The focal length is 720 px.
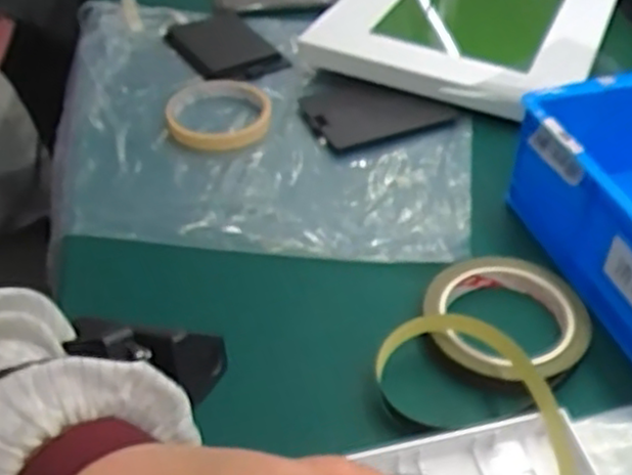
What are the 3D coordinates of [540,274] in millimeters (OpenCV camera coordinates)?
(145, 24, 454)

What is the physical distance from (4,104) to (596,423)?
0.924 meters

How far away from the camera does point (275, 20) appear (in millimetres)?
806

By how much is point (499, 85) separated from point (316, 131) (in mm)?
166

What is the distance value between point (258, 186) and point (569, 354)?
261 millimetres

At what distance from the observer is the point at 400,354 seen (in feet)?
1.406

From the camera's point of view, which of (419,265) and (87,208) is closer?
(419,265)

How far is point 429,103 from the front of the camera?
63.0 centimetres

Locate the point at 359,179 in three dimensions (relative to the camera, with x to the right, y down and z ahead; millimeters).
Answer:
(34, -45, 563)

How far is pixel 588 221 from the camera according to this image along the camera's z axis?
1.449 feet

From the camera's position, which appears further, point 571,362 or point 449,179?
point 449,179

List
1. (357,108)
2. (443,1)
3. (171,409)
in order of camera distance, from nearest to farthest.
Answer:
(171,409), (357,108), (443,1)

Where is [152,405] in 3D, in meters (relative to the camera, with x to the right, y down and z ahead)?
(-0.060, 0.062, 0.266)

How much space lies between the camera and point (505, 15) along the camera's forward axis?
933 millimetres

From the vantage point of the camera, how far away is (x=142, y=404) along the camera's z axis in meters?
0.264

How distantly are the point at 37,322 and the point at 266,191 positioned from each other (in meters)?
0.264

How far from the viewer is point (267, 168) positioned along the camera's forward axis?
0.574 m

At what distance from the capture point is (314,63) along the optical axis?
2.281 feet

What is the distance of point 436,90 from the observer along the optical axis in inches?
24.81

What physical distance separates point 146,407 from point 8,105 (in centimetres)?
88.6

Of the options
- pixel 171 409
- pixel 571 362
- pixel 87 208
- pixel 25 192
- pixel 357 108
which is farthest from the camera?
pixel 25 192

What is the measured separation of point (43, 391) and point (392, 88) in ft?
1.570

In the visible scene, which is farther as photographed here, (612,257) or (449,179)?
(449,179)
